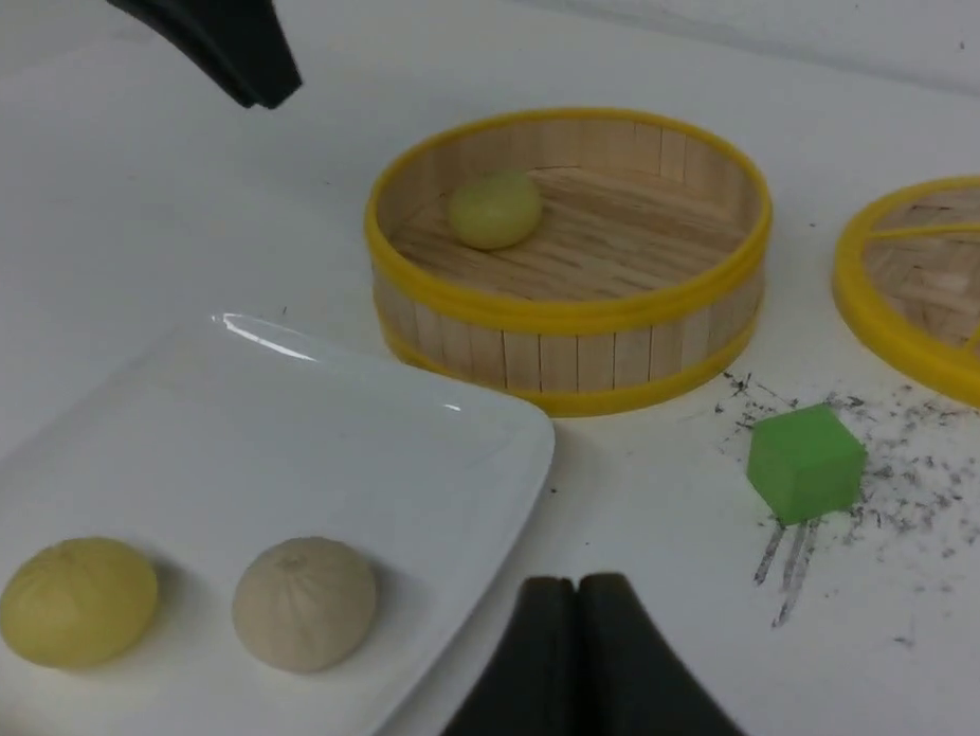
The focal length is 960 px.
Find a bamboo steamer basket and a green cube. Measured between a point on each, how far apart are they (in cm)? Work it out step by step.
Bamboo steamer basket: at (565, 307), depth ≈ 44.2 cm
Green cube: at (805, 462), depth ≈ 40.4 cm
Difference across the image ≈ 12.1 cm
Depth difference = 44.2 − 40.4 = 3.8 cm
Total distance = √(difference across the image² + depth difference²) = √(12.1² + 3.8²) = 12.7 cm
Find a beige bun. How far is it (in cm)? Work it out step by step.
Location: (306, 600)
Edge pixels: (236, 587), (376, 622)
Size in pixels = √((376 − 236)² + (622 − 587)²) = 144 px
Actual size ≈ 5.5 cm
Depth = focal length × actual size / size in pixels = 960 × 5.5 / 144 = 36.7 cm
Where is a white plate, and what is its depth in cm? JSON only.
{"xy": [259, 424], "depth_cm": 48.6}
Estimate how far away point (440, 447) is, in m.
0.463
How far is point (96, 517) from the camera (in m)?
0.445
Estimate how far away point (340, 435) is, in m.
0.476
